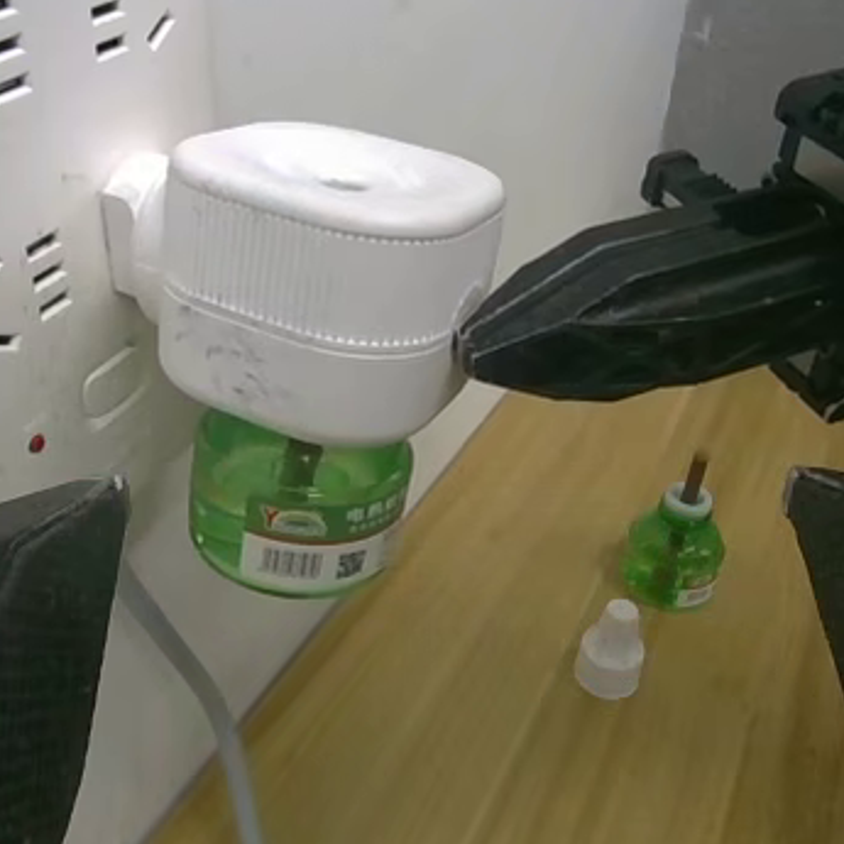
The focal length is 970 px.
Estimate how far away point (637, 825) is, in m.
0.329
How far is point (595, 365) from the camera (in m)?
0.158
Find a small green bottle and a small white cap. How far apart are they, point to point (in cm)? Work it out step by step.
Small green bottle: at (673, 556), depth ≈ 41.2 cm
Small white cap: at (610, 661), depth ≈ 37.2 cm
Offset across the image ≈ 5.1 cm
Depth offset = 41.2 - 37.2 = 4.0 cm
Total distance = √(offset across the image² + depth offset²) = √(5.1² + 4.0²) = 6.5 cm
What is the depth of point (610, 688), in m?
0.374
